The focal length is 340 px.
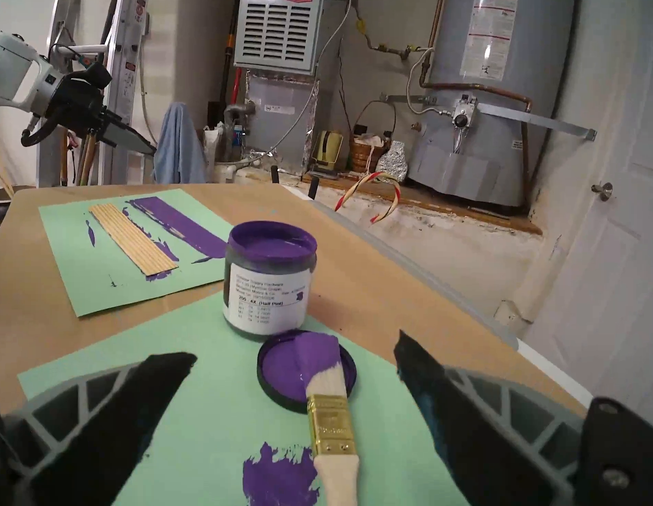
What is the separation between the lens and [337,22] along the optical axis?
1.387m

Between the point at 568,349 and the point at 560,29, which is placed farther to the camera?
the point at 560,29

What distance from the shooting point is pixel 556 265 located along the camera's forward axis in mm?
1367

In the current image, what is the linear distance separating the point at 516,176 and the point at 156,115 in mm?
1711

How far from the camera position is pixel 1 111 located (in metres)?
1.581

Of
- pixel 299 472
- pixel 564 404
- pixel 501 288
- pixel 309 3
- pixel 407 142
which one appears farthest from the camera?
pixel 407 142

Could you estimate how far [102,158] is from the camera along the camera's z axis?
1.203m

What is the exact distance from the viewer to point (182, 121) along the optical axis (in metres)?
1.208

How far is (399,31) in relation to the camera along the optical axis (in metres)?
1.826

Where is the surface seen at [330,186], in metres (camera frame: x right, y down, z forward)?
(0.025, -0.308, 1.535)

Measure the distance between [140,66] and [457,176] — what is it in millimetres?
1545

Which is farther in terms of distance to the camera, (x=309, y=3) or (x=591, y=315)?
(x=309, y=3)

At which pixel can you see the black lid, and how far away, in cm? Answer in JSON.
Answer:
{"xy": [281, 378], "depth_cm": 22.5}

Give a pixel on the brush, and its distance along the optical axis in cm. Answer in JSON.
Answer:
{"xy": [337, 473], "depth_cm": 16.2}

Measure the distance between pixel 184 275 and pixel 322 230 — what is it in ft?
0.765

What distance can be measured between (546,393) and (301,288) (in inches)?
9.02

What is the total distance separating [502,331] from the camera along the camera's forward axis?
34.0cm

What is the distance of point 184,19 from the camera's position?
4.461ft

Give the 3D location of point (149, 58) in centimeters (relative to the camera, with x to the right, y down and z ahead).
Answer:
(-79.8, -90.6, 139.0)
